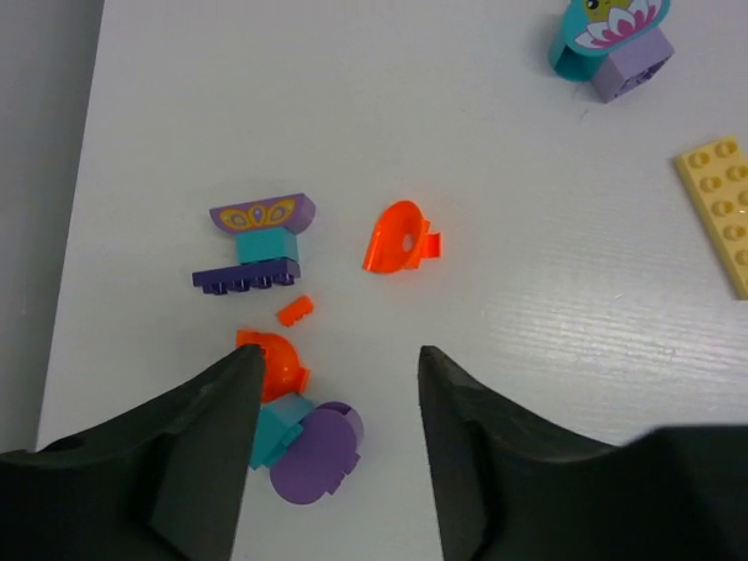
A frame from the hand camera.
The sideways correction needed to align the end effector with the yellow brick @ (714, 171) is 22.0 cm to the right.
